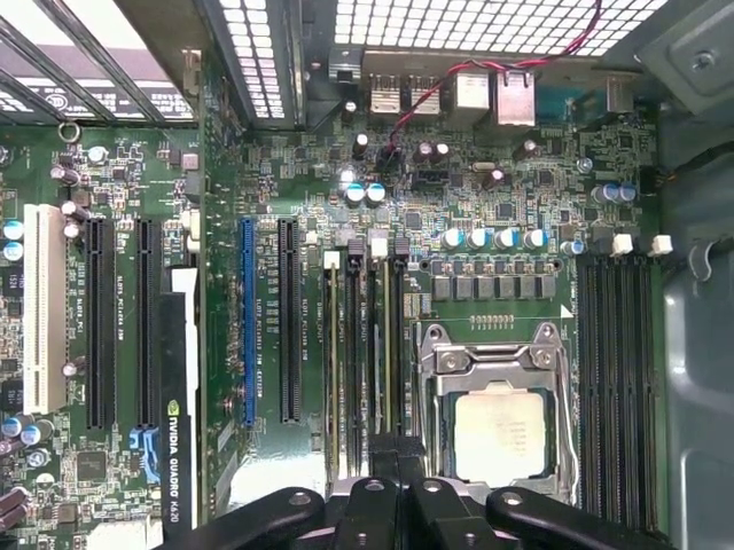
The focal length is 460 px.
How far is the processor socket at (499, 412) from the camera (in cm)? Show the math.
Physical size ≈ 7.2 cm
Endpoints: (421, 414), (569, 411)
Apparent size = √((569 - 421)² + (414 - 411)²) = 148 px
Depth = focal length · physical size / apparent size = 460 · 7.2 / 148 = 22.4 cm
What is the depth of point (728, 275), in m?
0.197
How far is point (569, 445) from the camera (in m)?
0.216
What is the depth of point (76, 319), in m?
0.197
